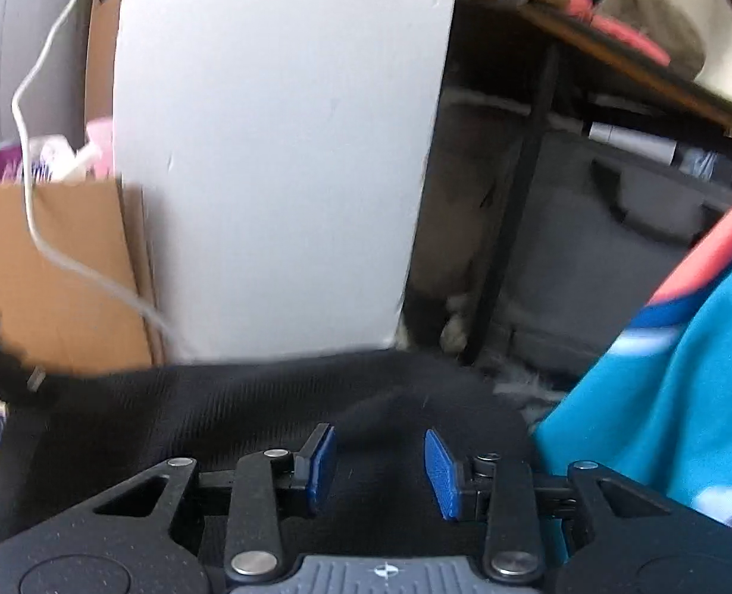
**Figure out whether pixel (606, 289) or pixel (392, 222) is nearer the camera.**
pixel (392, 222)

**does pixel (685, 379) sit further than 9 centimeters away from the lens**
yep

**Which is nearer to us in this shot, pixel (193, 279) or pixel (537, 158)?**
pixel (193, 279)

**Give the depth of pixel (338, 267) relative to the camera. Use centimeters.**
27.7 centimeters

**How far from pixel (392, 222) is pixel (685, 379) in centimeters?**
18.7 centimeters

